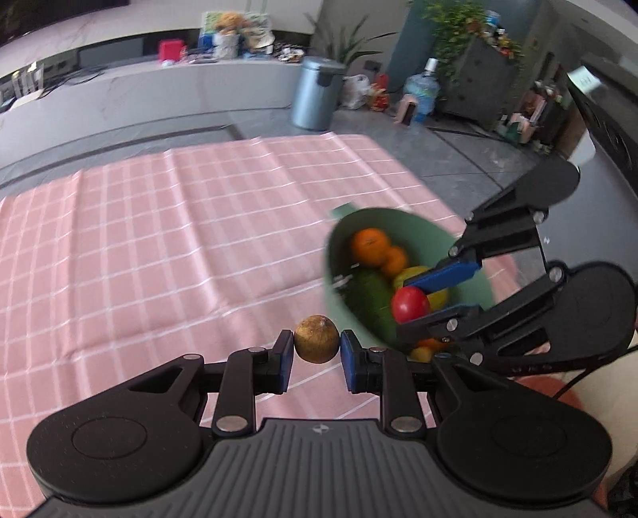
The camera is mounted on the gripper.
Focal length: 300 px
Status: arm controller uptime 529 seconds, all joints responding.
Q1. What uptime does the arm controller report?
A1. 529 seconds

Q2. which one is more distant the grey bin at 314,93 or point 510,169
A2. point 510,169

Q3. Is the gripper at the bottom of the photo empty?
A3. No, it is holding a small round brown object.

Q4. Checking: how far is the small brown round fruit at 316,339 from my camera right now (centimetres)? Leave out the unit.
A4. 14.5

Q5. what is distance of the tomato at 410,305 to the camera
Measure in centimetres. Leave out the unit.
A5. 17.4

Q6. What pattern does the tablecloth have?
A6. It has a grid of thin white lines on pink.

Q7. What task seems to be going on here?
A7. sorting or moving fruit

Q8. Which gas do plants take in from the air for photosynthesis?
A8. carbon dioxide

